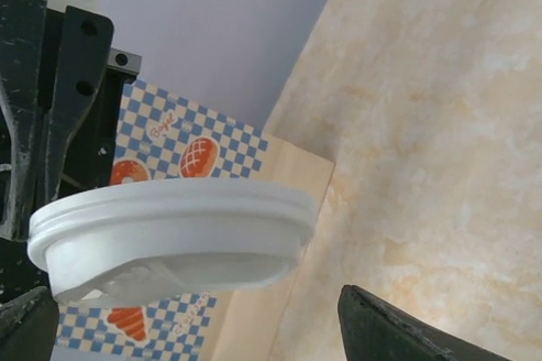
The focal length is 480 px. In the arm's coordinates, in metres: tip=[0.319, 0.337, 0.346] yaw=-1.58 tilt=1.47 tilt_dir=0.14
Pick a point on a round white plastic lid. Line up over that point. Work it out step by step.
Round white plastic lid: pixel (140, 242)
Spot straight below the gripper: (197, 297)
Error right in the picture ≈ 0.014 m (as if seen from straight overhead; perspective puts the point's pixel left of the landing spot)
Error up in the picture ≈ 0.004 m
Picture right, in the arm's axes = (cos(yaw), sin(yaw)) = (cos(-1.58), sin(-1.58)) = (-0.009, -1.000)
Picture up, in the arm's axes = (-sin(yaw), cos(yaw)) = (1.000, -0.009)
Move = error right × picture right + error up × picture up = 0.014 × (-0.009, -1.000) + 0.004 × (1.000, -0.009) = (0.004, -0.014) m
Goal = tip + move = (0.319, 0.337) + (0.004, -0.014) = (0.323, 0.323) m
Distance to move = √(0.004² + (-0.014)²) = 0.015 m
Lined up before the move (within 0.02 m)? 0.015 < 0.02, so yes
